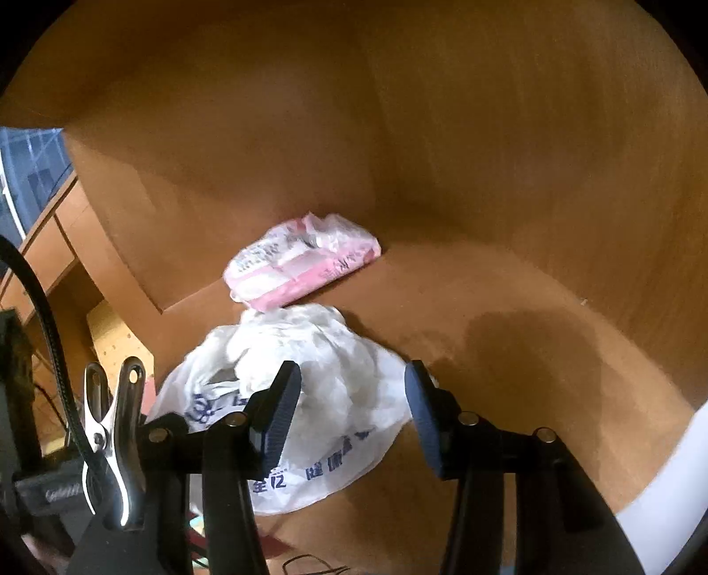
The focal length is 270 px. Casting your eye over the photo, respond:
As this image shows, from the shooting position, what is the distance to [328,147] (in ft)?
1.025

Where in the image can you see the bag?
(336, 398)

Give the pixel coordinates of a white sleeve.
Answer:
[664, 487]

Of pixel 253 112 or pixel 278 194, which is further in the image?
pixel 278 194

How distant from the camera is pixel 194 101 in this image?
22.2 cm

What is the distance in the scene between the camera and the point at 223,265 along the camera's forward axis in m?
0.351

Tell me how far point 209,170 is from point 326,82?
0.596 feet

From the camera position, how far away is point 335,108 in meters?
0.283

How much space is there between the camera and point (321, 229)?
11.86 inches

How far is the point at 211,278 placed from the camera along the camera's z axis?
0.352 metres

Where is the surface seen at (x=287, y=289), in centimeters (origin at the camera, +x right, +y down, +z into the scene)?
(-6.0, -1.1, 25.9)

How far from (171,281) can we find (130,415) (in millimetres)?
265

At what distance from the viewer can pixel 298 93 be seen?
0.260 meters

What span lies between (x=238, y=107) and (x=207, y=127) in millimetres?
45

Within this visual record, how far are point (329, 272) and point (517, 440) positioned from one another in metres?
0.227

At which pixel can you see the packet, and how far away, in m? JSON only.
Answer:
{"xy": [301, 261], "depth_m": 0.276}

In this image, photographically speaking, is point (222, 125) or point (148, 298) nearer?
point (222, 125)

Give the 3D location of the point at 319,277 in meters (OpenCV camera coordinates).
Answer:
(-0.030, -0.023, 0.267)

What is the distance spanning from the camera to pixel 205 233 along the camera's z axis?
319 mm
